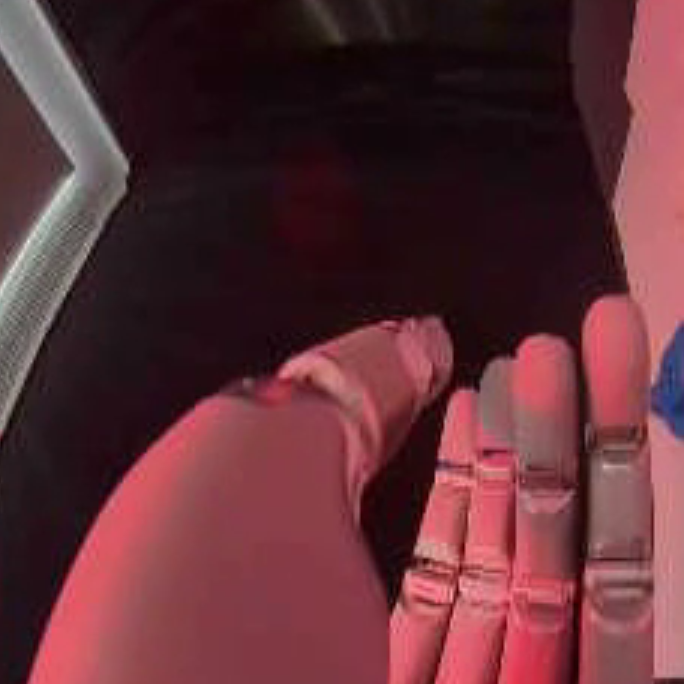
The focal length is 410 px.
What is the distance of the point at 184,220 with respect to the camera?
52.97 inches

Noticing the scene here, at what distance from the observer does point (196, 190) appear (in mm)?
1423

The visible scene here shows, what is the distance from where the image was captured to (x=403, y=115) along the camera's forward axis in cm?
125.2

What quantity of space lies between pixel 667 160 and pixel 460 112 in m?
1.06

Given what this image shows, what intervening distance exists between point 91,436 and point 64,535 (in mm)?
232

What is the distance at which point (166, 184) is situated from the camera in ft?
5.07

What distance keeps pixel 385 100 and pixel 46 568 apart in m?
1.52

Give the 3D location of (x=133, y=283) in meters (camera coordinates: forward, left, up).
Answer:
(1.271, 0.687, 0.185)

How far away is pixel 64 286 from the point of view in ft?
4.70

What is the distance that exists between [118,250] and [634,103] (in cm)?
157.0

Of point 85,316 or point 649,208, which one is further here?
point 85,316

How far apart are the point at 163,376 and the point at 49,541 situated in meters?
0.49

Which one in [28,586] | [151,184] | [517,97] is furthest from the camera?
[151,184]

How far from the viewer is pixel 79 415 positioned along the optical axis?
41.40 inches

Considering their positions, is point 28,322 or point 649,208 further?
point 28,322

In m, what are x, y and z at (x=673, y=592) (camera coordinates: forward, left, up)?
(0.192, -0.225, -0.117)

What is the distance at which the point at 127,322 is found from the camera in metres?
1.18

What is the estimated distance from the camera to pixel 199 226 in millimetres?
1291

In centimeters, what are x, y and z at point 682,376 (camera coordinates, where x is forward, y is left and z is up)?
(19.5, -20.3, -0.2)

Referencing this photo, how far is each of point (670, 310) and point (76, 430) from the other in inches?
50.98

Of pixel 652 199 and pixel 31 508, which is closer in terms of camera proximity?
pixel 652 199

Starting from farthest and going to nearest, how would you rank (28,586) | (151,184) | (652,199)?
(151,184)
(28,586)
(652,199)

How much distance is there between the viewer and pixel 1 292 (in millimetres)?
1215
